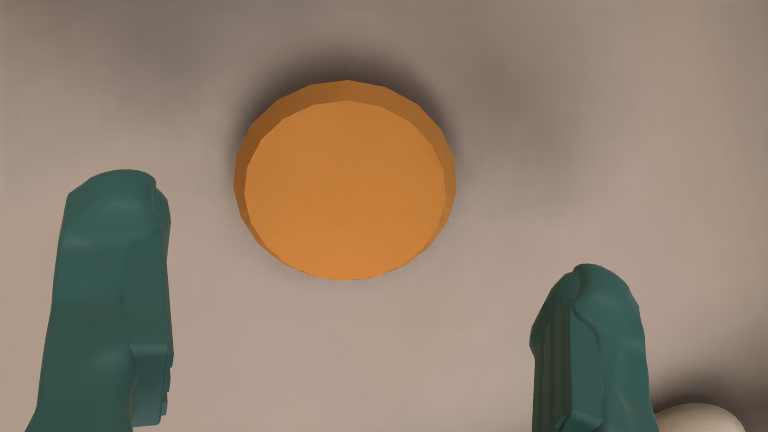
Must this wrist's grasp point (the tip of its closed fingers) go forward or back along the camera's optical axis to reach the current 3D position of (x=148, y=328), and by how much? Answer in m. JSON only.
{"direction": "back", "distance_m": 0.039}

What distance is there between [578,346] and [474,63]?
2.49 inches

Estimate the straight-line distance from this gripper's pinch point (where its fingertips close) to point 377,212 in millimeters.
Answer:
20

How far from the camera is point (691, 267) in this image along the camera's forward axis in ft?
0.534

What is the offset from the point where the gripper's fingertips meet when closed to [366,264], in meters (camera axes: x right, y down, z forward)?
(0.000, 0.002, 0.023)

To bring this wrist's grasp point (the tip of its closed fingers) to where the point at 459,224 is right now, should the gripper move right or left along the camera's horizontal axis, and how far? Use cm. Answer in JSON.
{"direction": "right", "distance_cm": 2.2}

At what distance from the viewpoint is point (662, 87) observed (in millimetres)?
139

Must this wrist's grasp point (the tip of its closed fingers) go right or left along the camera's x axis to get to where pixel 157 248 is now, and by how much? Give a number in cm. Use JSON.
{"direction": "left", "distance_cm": 3.1}

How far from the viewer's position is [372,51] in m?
0.132

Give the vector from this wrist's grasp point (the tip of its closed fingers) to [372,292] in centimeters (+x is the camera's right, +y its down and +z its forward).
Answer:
(0.1, 1.1, 3.9)

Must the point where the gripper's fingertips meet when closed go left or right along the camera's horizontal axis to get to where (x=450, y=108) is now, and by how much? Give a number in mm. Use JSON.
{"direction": "right", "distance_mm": 19}

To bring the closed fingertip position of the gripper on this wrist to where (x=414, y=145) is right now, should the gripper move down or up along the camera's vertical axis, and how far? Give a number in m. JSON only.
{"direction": "up", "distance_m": 0.024}

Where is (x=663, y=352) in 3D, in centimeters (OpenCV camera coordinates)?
(7.9, 3.9, 17.7)

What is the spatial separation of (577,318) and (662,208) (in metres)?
0.058

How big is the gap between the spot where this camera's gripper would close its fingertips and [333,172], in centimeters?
2.3

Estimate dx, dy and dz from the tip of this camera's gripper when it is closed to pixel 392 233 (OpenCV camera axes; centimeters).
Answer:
(0.6, -0.5, 1.9)

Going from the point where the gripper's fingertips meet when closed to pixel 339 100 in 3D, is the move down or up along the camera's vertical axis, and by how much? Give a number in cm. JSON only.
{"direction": "up", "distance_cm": 3.3}

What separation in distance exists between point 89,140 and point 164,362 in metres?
0.075

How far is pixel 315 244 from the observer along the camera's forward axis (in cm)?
14.3

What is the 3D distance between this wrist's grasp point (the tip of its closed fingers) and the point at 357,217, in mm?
19
